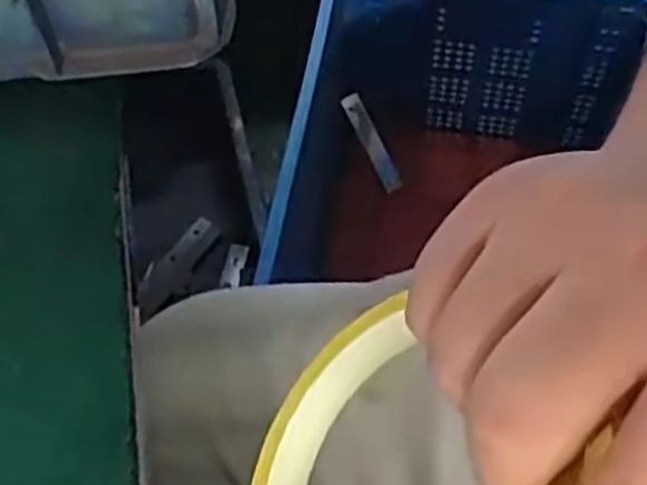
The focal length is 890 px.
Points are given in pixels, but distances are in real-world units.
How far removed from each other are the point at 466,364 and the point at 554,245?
0.101 feet

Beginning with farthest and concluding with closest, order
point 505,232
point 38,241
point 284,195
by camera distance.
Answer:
point 284,195 > point 38,241 > point 505,232

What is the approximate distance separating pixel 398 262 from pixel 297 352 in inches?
28.78

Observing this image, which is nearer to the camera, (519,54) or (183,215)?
(519,54)

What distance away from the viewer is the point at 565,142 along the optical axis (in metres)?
1.23

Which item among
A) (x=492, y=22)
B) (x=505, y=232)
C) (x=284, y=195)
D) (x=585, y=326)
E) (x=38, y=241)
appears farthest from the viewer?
(x=284, y=195)

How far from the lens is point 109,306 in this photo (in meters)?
0.39

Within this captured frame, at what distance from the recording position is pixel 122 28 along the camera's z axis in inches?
15.89

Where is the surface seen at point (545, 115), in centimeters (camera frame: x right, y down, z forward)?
(30.2, -17.2, 118.5)

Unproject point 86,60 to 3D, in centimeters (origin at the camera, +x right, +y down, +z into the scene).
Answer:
(-11.3, -8.7, 42.4)

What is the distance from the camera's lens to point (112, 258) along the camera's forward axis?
0.40 metres

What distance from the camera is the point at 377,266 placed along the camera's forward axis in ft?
4.13

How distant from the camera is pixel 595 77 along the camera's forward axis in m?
1.12

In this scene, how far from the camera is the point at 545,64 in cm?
111.4

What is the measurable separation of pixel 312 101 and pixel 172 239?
0.29 meters

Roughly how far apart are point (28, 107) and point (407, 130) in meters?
0.83

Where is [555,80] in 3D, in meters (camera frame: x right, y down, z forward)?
(0.304, -0.212, 1.133)

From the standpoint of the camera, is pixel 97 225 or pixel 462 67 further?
pixel 462 67

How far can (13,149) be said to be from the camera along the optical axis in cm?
41.4

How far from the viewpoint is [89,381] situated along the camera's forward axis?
368 mm

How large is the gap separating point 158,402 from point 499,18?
69.4 centimetres

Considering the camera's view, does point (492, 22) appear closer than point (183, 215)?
Yes

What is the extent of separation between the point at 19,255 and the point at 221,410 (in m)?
0.20
